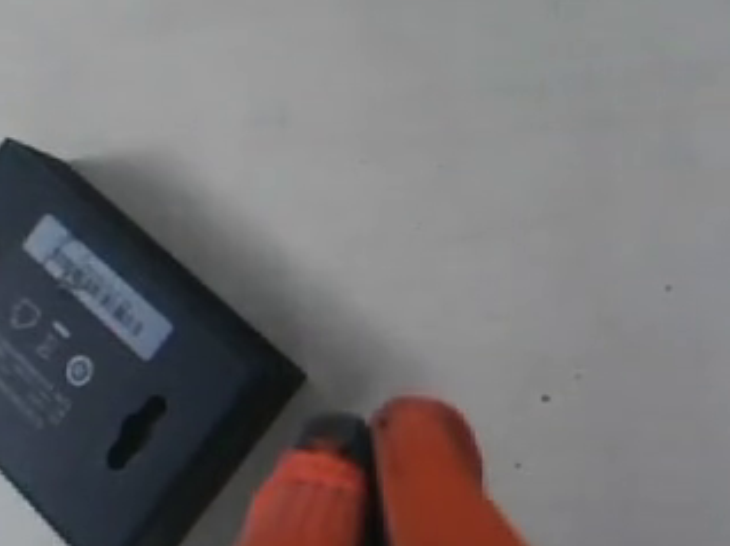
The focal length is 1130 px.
How far does the camera sit from the box located at [79, 347] in cm? Answer: 23.8 cm.
how far is point [510, 262] from the box located at [79, 347] in real life
Use cm. Answer: 9.2 cm.
Is point [614, 264] more than 10 cm from where the picture was taken? Yes or no? Answer: Yes.
Camera distance of point [510, 262] in cm? Answer: 23.8 cm.
please estimate depth for point [228, 193]
Use cm. Answer: 26.0 cm.
Which of the two, point [416, 441] or point [281, 17], is further from the camera? Answer: Point [281, 17].
How far into the scene is point [696, 466], counting from the camera in cm? Answer: 22.1 cm.
